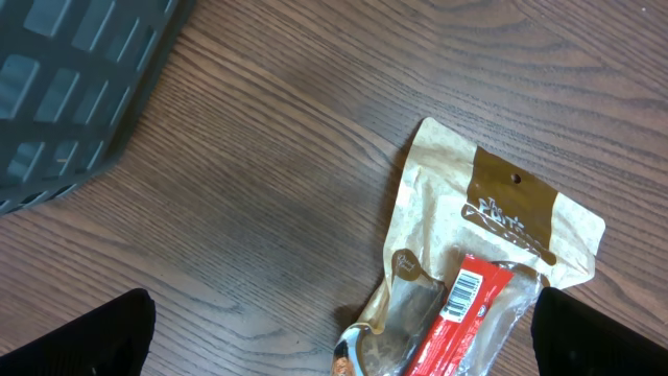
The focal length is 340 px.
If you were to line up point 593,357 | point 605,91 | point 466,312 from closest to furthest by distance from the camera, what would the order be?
1. point 593,357
2. point 466,312
3. point 605,91

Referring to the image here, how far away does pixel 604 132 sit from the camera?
0.793ft

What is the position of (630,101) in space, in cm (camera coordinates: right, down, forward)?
(21.1, -6.2, 24.0)

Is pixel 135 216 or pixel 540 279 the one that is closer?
pixel 540 279

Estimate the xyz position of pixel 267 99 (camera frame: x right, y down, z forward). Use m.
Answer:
(-0.048, -0.064, 0.243)

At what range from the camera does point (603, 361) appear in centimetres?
6.9

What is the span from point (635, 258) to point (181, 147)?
13.63 inches

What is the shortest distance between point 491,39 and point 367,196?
0.141 metres

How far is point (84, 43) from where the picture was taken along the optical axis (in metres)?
0.146

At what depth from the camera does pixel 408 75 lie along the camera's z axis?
240 millimetres

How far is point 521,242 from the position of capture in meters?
0.213

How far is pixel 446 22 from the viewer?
0.237 meters

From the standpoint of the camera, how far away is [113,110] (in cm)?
19.4

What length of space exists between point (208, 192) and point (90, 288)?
12.2 centimetres

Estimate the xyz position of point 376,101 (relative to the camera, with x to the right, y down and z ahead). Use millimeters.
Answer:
(29, -62, 242)

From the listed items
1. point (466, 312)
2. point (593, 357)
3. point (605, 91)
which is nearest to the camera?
point (593, 357)

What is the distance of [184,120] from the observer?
0.246 metres

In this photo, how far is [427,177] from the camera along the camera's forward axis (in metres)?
0.217

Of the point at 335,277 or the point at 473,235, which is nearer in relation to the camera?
the point at 473,235

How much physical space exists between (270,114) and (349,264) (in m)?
0.124

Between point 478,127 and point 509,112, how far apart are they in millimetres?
25

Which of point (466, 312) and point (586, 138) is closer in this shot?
point (466, 312)

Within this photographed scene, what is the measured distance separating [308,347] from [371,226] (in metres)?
0.106
